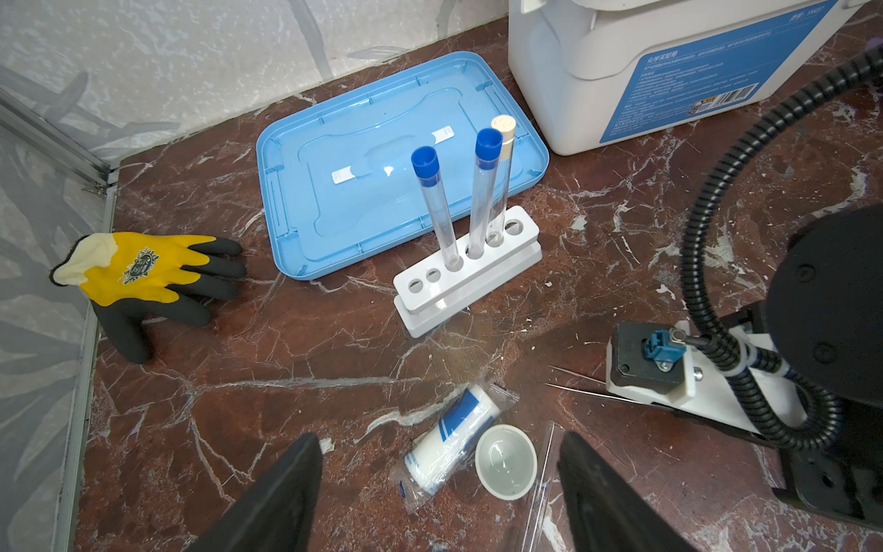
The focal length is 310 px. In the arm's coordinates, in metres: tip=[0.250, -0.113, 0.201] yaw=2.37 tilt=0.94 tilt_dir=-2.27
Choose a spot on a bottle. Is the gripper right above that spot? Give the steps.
Bottle: pixel (454, 430)
Going straight down, the gripper lands at: (458, 446)
Gap right in the picture ~ -0.003 m
Gap up in the picture ~ 0.011 m
Picture right, in the arm's axes = (cos(yaw), sin(yaw)) = (cos(2.37), sin(2.37)) = (-0.717, 0.697)
Picture up, in the arm's axes = (-sin(yaw), cos(yaw)) = (-0.697, -0.717)
Move = gap right * picture right + gap up * picture up = -0.003 * (-0.717, 0.697) + 0.011 * (-0.697, -0.717) = (-0.006, -0.010) m
New position = tip + move = (0.250, -0.113) + (-0.006, -0.010) = (0.244, -0.123) m
Length of the move = sqrt((-0.006)**2 + (-0.010)**2) = 0.012 m
Lined up (within 0.02 m)? 0.012 < 0.02, so yes
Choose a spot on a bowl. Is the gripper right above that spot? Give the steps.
Bowl: pixel (506, 461)
Going straight down, the gripper lands at: (458, 446)
Gap right in the picture ~ 0.036 m
Gap up in the picture ~ -0.010 m
Picture right, in the arm's axes = (cos(yaw), sin(yaw)) = (cos(2.37), sin(2.37)) = (-0.717, 0.697)
Picture up, in the arm's axes = (-sin(yaw), cos(yaw)) = (-0.697, -0.717)
Move = gap right * picture right + gap up * picture up = 0.036 * (-0.717, 0.697) + (-0.010) * (-0.697, -0.717) = (-0.019, 0.032) m
New position = tip + move = (0.250, -0.113) + (-0.019, 0.032) = (0.231, -0.081) m
Length of the move = sqrt((-0.019)**2 + 0.032**2) = 0.037 m
Lined up (within 0.02 m)? 0.037 >= 0.02, so no
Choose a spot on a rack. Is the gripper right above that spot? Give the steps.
Rack: pixel (468, 282)
Going straight down, the gripper lands at: (458, 446)
Gap right in the picture ~ 0.014 m
Gap up in the picture ~ 0.126 m
Picture right, in the arm's axes = (cos(yaw), sin(yaw)) = (cos(2.37), sin(2.37)) = (-0.717, 0.697)
Picture up, in the arm's axes = (-sin(yaw), cos(yaw)) = (-0.697, -0.717)
Move = gap right * picture right + gap up * picture up = 0.014 * (-0.717, 0.697) + 0.126 * (-0.697, -0.717) = (-0.098, -0.081) m
New position = tip + move = (0.250, -0.113) + (-0.098, -0.081) = (0.152, -0.194) m
Length of the move = sqrt((-0.098)**2 + (-0.081)**2) = 0.127 m
Lined up (within 0.02 m)? 0.127 >= 0.02, so no
